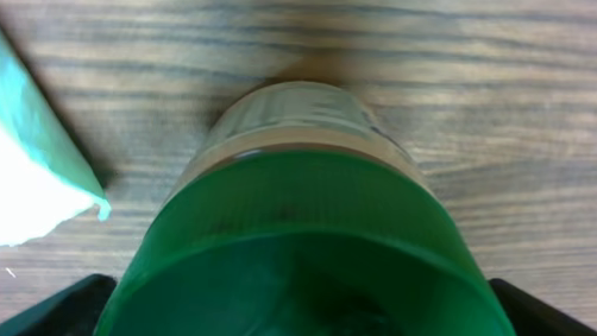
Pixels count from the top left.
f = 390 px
Query: The surface at (x=291, y=195) closer than the surface at (x=477, y=178)?
Result: Yes
Query: The surface at (x=472, y=192) closer than the surface at (x=74, y=14)?
Result: No
Query: Please report the distance between the lens and the surface at (x=555, y=6). (Unit: inches)
Result: 4.4
Query: At what distance from the camera does the surface at (x=184, y=118) appear (inches)?
Result: 5.0
